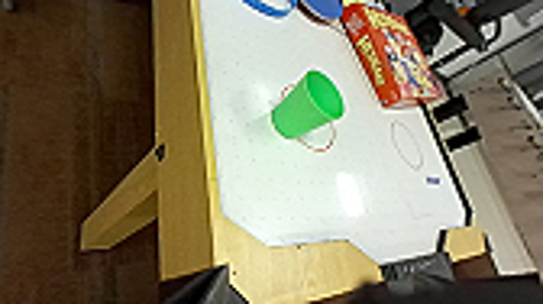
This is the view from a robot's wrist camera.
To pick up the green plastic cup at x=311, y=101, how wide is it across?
6.7 cm
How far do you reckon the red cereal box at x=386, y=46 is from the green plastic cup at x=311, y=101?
48.3 cm
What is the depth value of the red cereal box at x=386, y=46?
74.9 cm
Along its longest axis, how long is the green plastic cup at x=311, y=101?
10.5 cm
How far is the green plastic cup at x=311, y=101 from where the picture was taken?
38.2 cm
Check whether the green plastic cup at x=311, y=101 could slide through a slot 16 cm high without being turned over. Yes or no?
yes
